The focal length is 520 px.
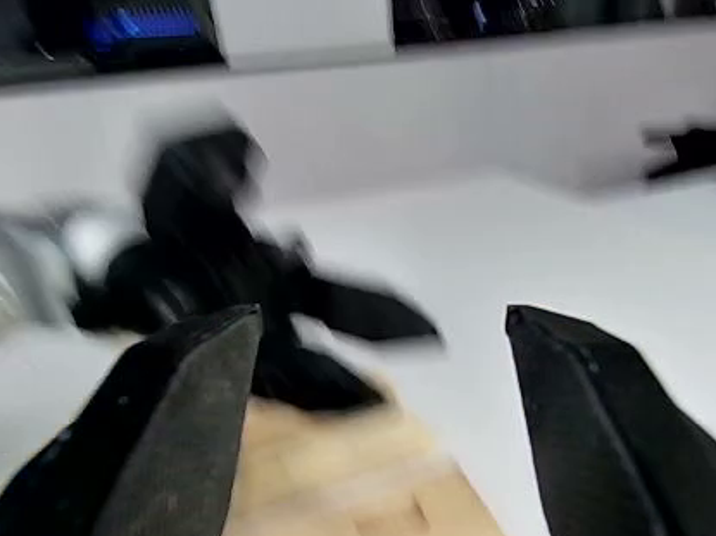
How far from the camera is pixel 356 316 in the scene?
0.22 metres

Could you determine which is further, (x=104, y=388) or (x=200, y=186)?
(x=200, y=186)

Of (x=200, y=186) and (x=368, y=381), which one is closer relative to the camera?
(x=368, y=381)

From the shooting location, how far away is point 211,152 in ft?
0.74

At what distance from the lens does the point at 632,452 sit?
5.6 centimetres

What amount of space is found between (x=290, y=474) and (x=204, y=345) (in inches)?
10.07

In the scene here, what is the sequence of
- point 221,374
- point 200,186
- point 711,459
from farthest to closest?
point 200,186 > point 221,374 > point 711,459

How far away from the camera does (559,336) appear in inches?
3.05

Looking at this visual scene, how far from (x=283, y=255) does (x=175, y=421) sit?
0.548ft

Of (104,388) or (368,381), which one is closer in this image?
(104,388)

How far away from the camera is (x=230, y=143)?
23.2cm

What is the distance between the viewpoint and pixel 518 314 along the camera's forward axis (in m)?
0.10

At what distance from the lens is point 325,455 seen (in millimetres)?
323

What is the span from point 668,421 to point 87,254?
10.05 inches

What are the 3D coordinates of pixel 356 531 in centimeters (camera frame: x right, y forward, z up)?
(-0.1, 26.2, -13.4)

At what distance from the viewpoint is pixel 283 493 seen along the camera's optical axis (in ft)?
0.97

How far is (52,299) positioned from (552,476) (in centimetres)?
25.5

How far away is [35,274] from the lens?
262 mm

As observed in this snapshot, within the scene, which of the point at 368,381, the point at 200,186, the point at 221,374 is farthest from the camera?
the point at 200,186

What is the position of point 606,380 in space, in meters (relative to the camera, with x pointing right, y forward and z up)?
(0.032, 0.065, -0.015)

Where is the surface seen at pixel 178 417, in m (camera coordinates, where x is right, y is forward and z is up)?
(-0.023, 0.070, -0.020)

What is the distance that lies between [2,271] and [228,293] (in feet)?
0.37
